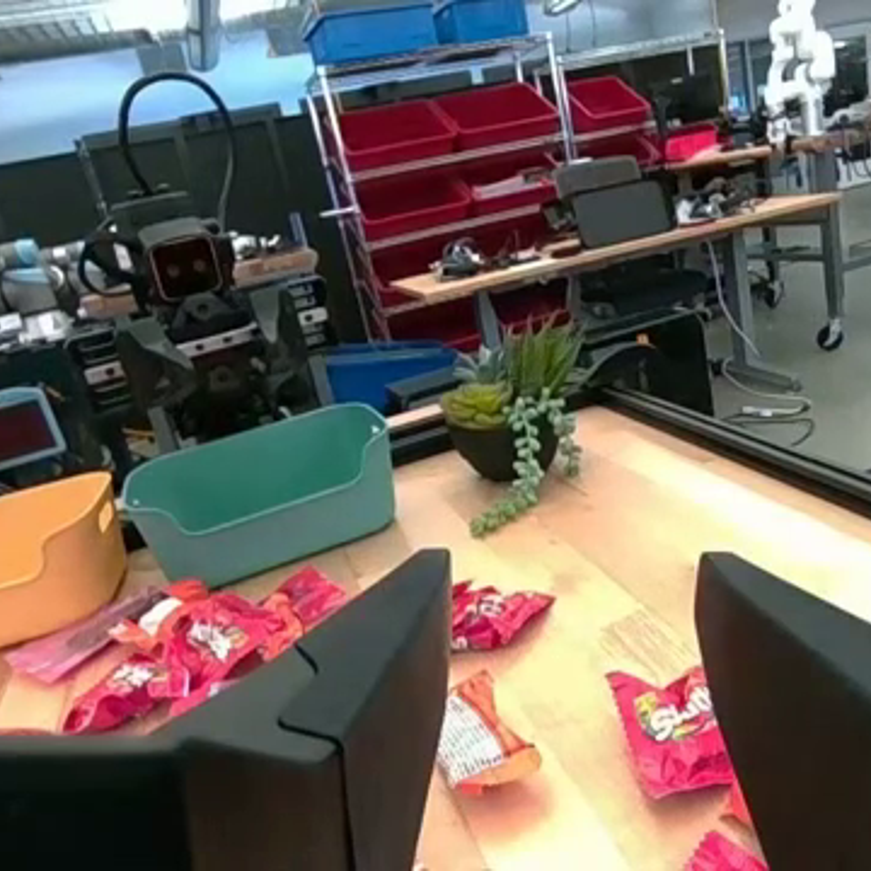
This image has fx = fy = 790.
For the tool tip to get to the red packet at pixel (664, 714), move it 2.3 in right, 6.8 in down and 7.0 in forward.
